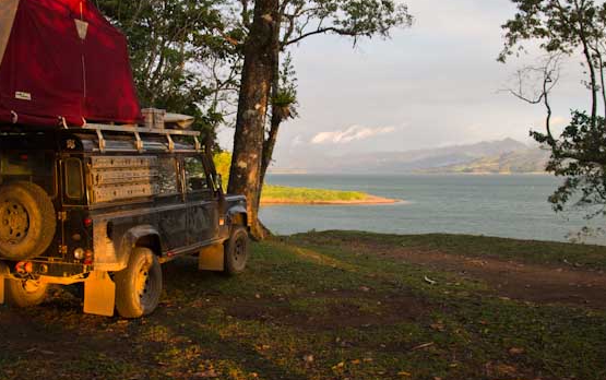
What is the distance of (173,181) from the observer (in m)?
7.36

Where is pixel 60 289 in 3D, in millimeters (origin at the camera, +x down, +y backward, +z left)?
(1383, -7670, 3351)

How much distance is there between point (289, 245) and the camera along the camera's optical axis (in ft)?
45.0

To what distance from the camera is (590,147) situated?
19.9m

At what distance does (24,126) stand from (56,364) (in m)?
2.47

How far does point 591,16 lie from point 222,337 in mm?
21497

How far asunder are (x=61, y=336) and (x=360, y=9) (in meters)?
16.0

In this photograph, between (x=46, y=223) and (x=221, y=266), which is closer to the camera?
(x=46, y=223)

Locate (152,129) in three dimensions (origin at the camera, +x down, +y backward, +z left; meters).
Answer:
(-0.77, -7.08, 1.92)

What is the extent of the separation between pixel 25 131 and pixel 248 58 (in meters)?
7.93

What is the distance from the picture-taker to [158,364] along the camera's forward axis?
5079 mm

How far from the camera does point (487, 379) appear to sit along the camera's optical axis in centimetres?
503

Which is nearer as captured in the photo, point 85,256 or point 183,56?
point 85,256

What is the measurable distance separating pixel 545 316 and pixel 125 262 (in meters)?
5.05

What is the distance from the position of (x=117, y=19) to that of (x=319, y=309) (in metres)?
16.0

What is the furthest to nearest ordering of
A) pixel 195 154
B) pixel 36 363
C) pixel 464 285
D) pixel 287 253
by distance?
pixel 287 253
pixel 464 285
pixel 195 154
pixel 36 363

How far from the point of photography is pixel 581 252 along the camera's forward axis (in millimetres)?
13728

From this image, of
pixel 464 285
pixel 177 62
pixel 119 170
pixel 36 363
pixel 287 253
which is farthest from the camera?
pixel 177 62

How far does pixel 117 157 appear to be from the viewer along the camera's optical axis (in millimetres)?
6227

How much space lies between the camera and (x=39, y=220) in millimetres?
5558

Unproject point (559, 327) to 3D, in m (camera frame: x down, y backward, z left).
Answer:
(1.52, -6.73, -2.85)

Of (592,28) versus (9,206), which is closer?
(9,206)

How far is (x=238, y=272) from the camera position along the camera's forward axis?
9.13 m
